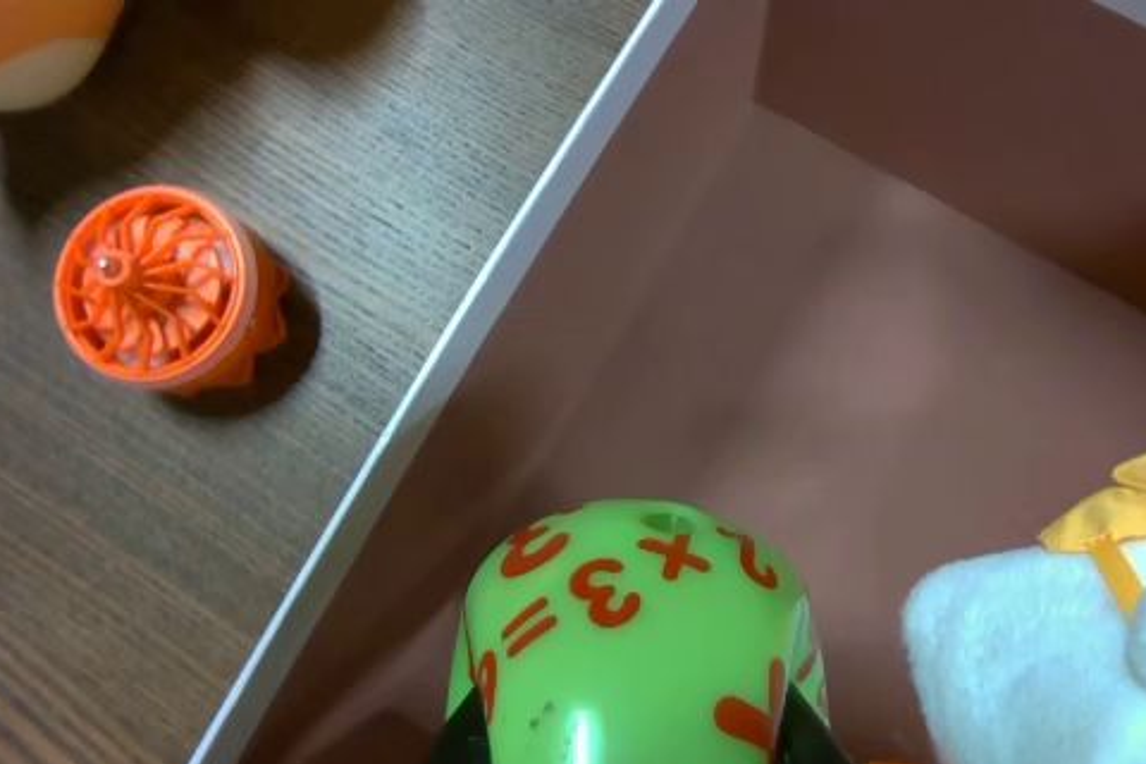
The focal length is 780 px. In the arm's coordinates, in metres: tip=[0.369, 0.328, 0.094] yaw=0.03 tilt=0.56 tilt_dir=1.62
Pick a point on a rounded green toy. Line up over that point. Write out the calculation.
Rounded green toy: at (636, 636)
Going straight down, the gripper lands at: (649, 711)
Offset right in the image ≈ -0.001 m
Offset up in the image ≈ 0.012 m
Image right, in the arm's axes = (cos(yaw), sin(yaw)) = (cos(0.03), sin(0.03)) = (1.000, 0.030)
Image up, in the arm's axes = (-sin(yaw), cos(yaw)) = (-0.030, 1.000)
Move = offset right × image right + offset up × image up = -0.001 × (1.000, 0.030) + 0.012 × (-0.030, 1.000) = (-0.001, 0.012) m
New position = tip + move = (0.369, 0.328) + (-0.001, 0.012) = (0.368, 0.340) m
Length of the move = √((-0.001)² + 0.012²) = 0.012 m
Lined up already (within 0.02 m)? 0.012 < 0.02, so yes
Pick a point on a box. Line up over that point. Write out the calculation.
Box: at (922, 239)
Going straight down, the gripper lands at: (649, 711)
Offset right in the image ≈ 0.070 m
Offset up in the image ≈ 0.099 m
Image right, in the arm's axes = (cos(yaw), sin(yaw)) = (cos(0.03), sin(0.03)) = (1.000, 0.030)
Image up, in the arm's axes = (-sin(yaw), cos(yaw)) = (-0.030, 1.000)
Move = offset right × image right + offset up × image up = 0.070 × (1.000, 0.030) + 0.099 × (-0.030, 1.000) = (0.067, 0.101) m
New position = tip + move = (0.369, 0.328) + (0.067, 0.101) = (0.436, 0.429) m
Length of the move = √(0.067² + 0.101²) = 0.121 m
Lined up already (within 0.02 m)? 0.121 ≥ 0.02, so no
